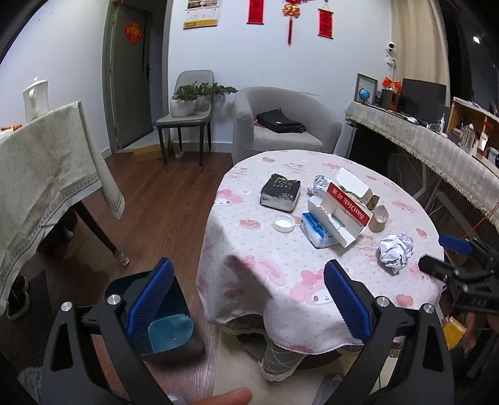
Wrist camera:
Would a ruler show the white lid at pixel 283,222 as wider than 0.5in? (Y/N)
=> Y
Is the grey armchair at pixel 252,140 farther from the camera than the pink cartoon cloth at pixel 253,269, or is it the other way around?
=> I'd go with the grey armchair.
